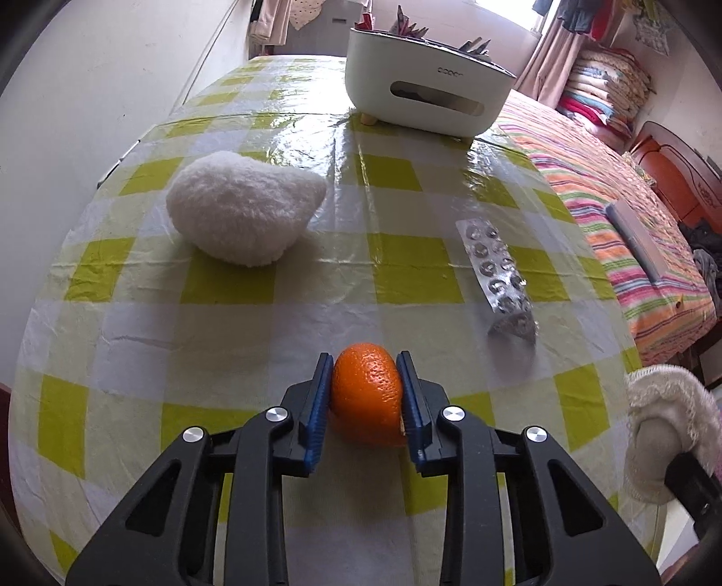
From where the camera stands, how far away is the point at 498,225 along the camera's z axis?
0.218m

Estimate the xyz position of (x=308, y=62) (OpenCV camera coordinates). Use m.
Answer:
(-0.128, -0.553, 0.478)

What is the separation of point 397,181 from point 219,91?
14.76 inches

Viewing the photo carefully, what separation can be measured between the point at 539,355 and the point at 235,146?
1.025 feet

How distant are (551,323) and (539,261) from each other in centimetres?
6.2

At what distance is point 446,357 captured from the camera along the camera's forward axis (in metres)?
0.142

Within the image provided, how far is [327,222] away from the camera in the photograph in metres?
0.182

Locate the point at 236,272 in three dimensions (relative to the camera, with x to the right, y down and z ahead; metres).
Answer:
(-0.073, -0.014, 0.149)

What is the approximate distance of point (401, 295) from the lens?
0.160 metres

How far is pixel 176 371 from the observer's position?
11.2 centimetres

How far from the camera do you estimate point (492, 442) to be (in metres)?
0.063

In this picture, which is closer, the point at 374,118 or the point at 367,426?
the point at 367,426

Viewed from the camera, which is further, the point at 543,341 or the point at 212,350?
the point at 543,341

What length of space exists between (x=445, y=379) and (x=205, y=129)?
1.120 feet

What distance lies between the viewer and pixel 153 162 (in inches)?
7.81

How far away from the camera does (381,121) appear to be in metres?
0.298

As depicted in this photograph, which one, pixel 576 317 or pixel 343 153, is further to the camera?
pixel 343 153

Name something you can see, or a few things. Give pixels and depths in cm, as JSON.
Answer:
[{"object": "white organiser box", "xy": [429, 90], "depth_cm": 23.5}, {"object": "yellow-checked table", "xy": [135, 315], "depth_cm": 12.1}, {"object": "empty silver blister pack", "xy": [496, 283], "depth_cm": 15.5}]
